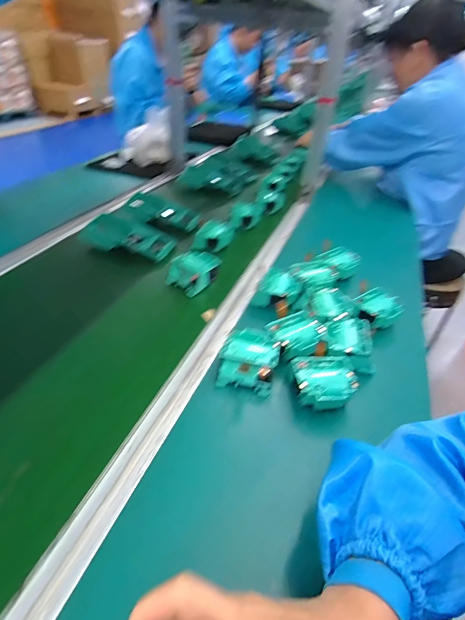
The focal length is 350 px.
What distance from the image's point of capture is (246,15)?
101.4 centimetres

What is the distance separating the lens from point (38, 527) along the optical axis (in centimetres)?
69.4

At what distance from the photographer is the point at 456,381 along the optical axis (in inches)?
65.91

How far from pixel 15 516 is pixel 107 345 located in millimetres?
383

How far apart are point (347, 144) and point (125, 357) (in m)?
0.930

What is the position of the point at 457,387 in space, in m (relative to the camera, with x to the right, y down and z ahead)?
(1.085, 0.375, 1.664)

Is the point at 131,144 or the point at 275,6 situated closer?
the point at 275,6

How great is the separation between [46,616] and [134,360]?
0.628 metres

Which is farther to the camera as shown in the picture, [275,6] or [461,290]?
[461,290]

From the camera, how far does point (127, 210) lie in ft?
2.616

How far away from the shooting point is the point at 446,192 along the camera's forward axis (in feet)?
3.287

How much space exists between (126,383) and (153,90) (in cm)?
128.6

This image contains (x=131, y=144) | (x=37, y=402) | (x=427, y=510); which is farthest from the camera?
(x=131, y=144)

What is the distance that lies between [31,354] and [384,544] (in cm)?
79.1

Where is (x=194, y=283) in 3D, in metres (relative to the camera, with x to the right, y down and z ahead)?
(-0.069, -0.049, 0.628)

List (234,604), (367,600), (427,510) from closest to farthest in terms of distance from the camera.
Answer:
(234,604)
(367,600)
(427,510)

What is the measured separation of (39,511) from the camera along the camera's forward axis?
2.331ft

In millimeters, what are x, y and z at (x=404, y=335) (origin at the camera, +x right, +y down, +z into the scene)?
(293, 44, 591)

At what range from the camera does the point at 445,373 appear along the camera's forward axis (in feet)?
5.481

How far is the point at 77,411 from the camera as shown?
2.707 feet

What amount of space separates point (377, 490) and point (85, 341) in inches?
29.71

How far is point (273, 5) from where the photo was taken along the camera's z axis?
0.899m

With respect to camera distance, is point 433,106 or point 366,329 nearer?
point 366,329
